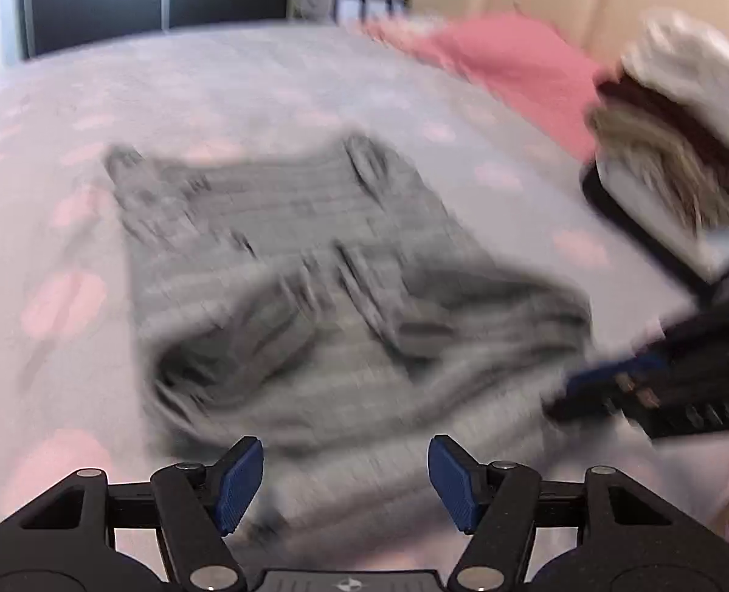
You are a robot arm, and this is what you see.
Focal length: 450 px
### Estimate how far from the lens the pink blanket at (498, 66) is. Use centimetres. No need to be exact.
95 cm

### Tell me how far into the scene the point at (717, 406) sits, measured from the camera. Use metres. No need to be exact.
0.12 m

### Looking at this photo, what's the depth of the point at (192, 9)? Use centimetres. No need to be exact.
190 cm

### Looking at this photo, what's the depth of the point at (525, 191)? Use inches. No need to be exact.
21 in

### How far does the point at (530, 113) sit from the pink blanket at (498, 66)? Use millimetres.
220 mm

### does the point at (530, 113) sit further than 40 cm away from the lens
yes

